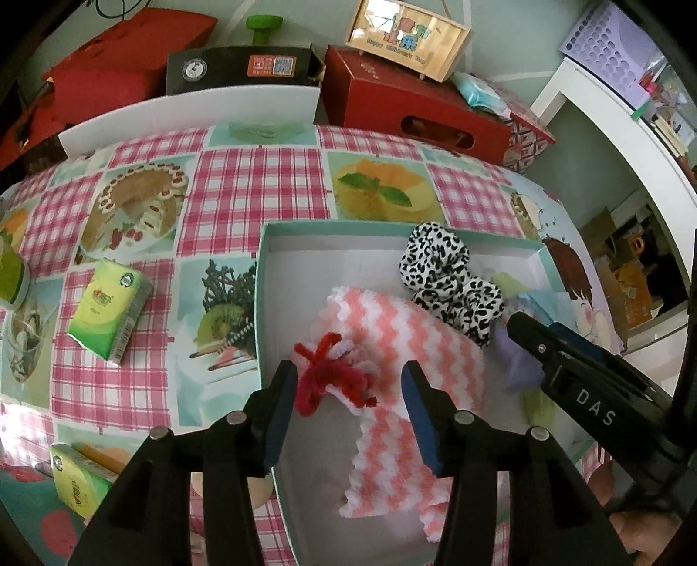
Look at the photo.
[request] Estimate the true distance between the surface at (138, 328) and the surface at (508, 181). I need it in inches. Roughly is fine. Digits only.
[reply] 19
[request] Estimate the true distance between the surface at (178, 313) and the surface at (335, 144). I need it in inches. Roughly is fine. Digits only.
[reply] 9
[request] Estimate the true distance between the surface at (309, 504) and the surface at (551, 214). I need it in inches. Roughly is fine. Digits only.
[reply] 19
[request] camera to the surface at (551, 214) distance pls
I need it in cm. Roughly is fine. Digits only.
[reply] 32
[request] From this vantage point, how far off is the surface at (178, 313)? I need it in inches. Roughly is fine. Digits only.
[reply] 6
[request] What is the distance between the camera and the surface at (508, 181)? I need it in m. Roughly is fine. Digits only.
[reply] 0.33
